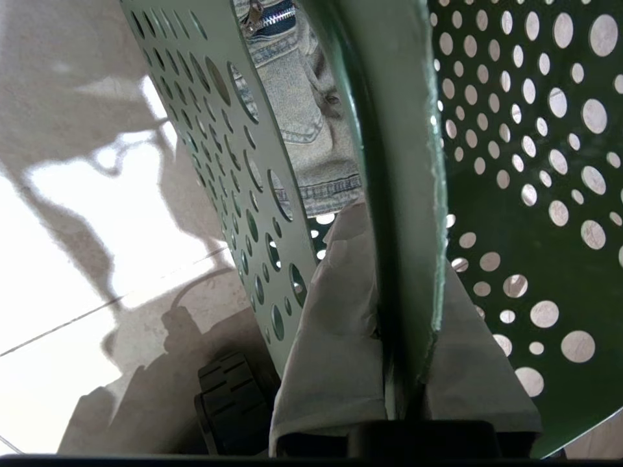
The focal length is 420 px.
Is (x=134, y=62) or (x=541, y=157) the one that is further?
(x=134, y=62)

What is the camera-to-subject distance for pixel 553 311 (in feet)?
0.734

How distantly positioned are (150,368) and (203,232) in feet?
0.560

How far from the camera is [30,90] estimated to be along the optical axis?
1.162 ft

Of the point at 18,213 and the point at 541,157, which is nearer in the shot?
the point at 541,157

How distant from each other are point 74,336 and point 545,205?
44.3cm

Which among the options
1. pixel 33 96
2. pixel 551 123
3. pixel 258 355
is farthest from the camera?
pixel 258 355

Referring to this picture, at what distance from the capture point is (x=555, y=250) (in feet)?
0.754

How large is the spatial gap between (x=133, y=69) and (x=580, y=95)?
1.088ft

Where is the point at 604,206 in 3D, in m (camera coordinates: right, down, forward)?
(0.152, -0.014, 0.206)

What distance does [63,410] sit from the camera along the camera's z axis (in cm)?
45.8

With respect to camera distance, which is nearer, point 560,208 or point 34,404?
point 560,208

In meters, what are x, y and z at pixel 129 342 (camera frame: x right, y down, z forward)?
(-0.196, 0.118, 0.467)

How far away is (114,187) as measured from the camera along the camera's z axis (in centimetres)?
40.1

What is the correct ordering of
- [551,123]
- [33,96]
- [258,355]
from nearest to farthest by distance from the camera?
[551,123] → [33,96] → [258,355]

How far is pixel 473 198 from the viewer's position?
28.2 cm

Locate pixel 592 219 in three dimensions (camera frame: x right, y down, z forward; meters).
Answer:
(0.150, -0.008, 0.212)

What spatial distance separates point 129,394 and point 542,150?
0.479m

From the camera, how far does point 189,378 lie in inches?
19.95

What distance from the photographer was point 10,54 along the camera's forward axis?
342 mm

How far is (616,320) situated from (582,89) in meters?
0.120

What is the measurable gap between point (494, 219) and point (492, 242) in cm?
1.5

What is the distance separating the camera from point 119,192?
0.405 metres
